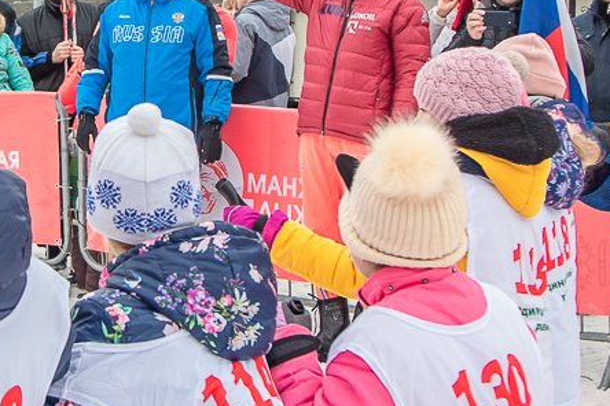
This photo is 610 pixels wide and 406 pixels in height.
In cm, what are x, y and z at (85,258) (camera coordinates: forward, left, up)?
(782, 152, -38)

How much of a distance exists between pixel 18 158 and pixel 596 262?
388 centimetres

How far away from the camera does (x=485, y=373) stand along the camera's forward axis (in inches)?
101

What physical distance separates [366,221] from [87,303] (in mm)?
690

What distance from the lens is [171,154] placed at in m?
2.51

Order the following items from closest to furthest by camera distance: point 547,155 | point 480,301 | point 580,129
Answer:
point 480,301, point 547,155, point 580,129

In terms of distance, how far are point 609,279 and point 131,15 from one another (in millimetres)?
3270

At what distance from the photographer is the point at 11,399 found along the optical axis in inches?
82.9

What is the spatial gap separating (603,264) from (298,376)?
15.0 ft

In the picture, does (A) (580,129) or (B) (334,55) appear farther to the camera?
(B) (334,55)

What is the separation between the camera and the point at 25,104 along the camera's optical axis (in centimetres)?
783

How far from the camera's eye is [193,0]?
7.11 metres

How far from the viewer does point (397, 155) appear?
8.51 ft

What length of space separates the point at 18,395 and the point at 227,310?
1.56ft

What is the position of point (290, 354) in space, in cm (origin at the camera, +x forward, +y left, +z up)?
(265, 3, -35)

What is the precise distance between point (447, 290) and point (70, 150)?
225 inches

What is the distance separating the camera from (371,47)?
6618 mm

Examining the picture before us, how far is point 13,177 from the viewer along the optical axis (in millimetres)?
2099

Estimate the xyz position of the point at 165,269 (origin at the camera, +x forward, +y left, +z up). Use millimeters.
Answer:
(2369, 291, -139)

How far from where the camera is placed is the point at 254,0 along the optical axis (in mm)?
9051

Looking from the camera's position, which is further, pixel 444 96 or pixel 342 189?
pixel 342 189

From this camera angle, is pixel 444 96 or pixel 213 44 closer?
pixel 444 96

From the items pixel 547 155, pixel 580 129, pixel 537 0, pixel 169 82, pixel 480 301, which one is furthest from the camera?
pixel 169 82
